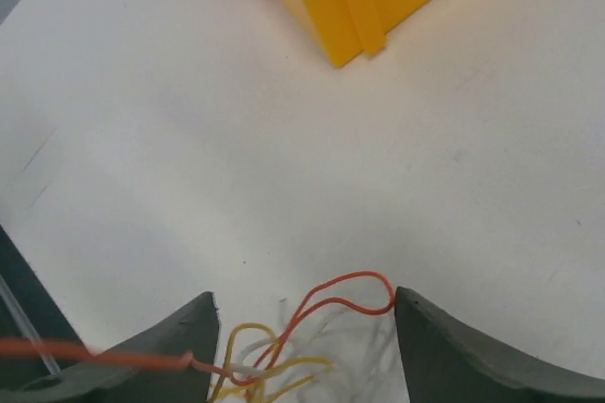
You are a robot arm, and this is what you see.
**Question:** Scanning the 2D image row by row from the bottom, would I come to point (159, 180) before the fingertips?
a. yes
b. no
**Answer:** b

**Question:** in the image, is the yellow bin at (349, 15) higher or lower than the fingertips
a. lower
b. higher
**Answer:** b

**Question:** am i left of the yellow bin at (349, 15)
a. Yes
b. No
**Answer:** a

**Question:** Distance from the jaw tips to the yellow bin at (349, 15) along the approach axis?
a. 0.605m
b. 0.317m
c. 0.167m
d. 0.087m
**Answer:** c

